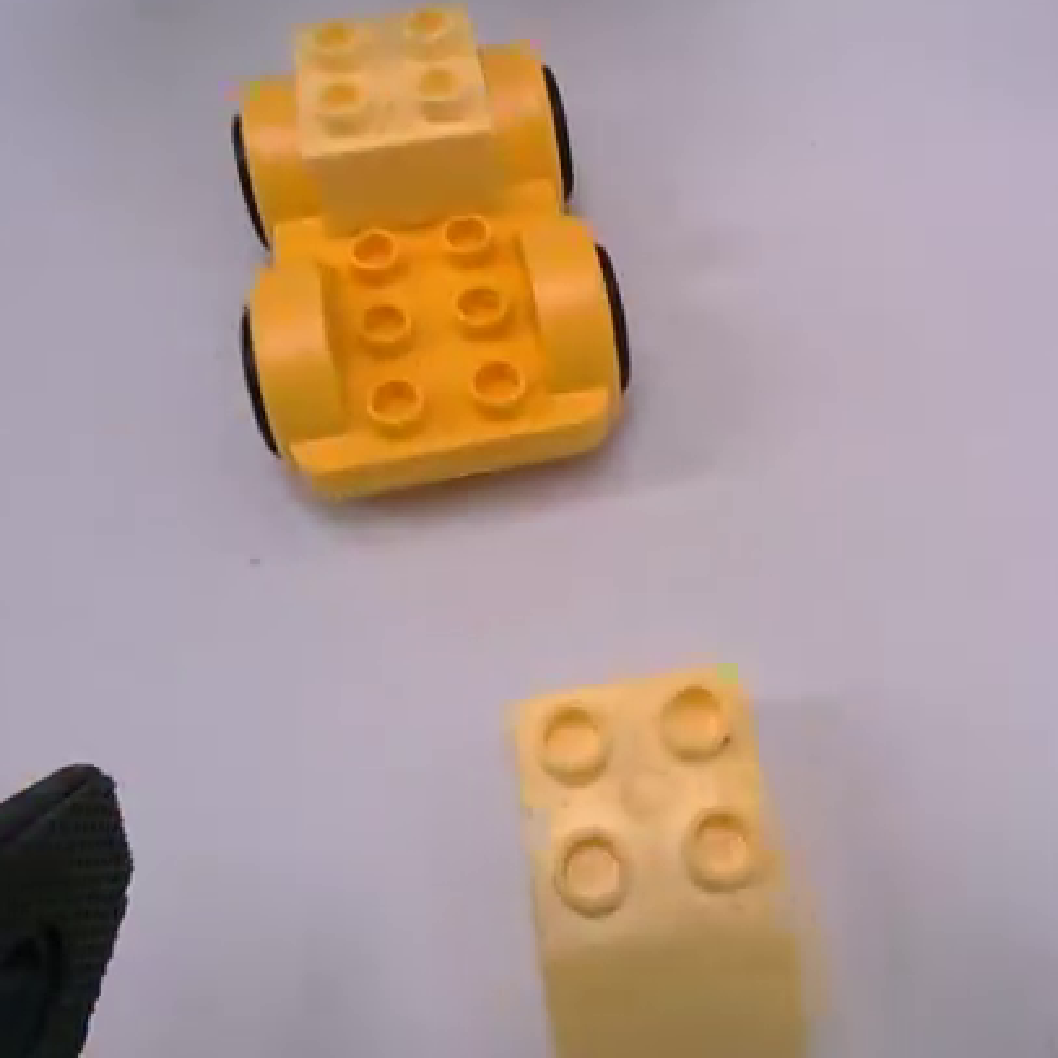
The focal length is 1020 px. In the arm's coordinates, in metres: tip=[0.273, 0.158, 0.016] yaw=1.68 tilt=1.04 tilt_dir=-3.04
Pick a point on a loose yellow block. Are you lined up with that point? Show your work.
Loose yellow block: pixel (671, 955)
Spot straight below the gripper: (602, 876)
Error right in the picture ≈ 0.007 m
Error up in the picture ≈ -0.008 m
Picture right, in the arm's axes = (cos(yaw), sin(yaw)) = (cos(1.68), sin(1.68)) = (-0.109, 0.994)
Picture up, in the arm's axes = (-sin(yaw), cos(yaw)) = (-0.994, -0.109)
Move = error right · picture right + error up · picture up = 0.007 · (-0.109, 0.994) + (-0.008) · (-0.994, -0.109) = (0.007, 0.008) m
New position = tip + move = (0.273, 0.158) + (0.007, 0.008) = (0.280, 0.166) m
Distance to move = √(0.007² + 0.008²) = 0.011 m
Lined up (within 0.02 m)? 0.011 < 0.02, so yes
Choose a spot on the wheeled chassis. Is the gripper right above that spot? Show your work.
Wheeled chassis: pixel (443, 367)
Spot straight below the gripper: (602, 876)
Error right in the picture ≈ -0.026 m
Error up in the picture ≈ 0.078 m
Picture right, in the arm's axes = (cos(yaw), sin(yaw)) = (cos(1.68), sin(1.68)) = (-0.109, 0.994)
Picture up, in the arm's axes = (-sin(yaw), cos(yaw)) = (-0.994, -0.109)
Move = error right · picture right + error up · picture up = -0.026 · (-0.109, 0.994) + 0.078 · (-0.994, -0.109) = (-0.075, -0.034) m
New position = tip + move = (0.273, 0.158) + (-0.075, -0.034) = (0.198, 0.124) m
Distance to move = √((-0.075)² + (-0.034)²) = 0.082 m
Lined up (within 0.02 m)? 0.082 ≥ 0.02, so no
